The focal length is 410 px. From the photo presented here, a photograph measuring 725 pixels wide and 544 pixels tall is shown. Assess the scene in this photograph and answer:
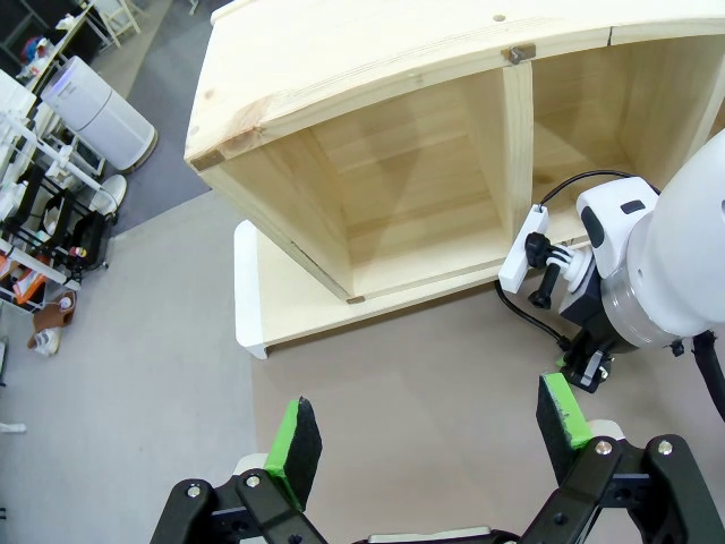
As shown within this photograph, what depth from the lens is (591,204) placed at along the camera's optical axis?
0.262 meters

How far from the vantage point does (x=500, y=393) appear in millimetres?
432

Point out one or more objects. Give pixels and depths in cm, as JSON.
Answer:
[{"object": "white power strip", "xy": [522, 251], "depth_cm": 31.2}]

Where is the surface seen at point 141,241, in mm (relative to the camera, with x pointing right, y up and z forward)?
(-1040, 169, 1735)

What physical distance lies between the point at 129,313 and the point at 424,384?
5.188 feet

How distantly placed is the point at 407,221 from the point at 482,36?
0.289 metres

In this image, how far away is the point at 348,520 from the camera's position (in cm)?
42.9

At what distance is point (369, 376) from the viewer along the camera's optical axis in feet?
1.597

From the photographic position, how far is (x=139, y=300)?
1607 mm

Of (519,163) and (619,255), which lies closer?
(619,255)

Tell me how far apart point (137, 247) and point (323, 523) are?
1703mm

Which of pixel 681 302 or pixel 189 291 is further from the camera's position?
pixel 189 291

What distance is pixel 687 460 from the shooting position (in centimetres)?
6.8

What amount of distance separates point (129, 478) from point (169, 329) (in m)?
0.647

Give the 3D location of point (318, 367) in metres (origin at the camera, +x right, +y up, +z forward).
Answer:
(-0.055, -0.114, 0.511)

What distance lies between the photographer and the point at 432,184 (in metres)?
0.476

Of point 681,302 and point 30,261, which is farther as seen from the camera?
point 30,261

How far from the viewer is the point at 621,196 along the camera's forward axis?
255mm
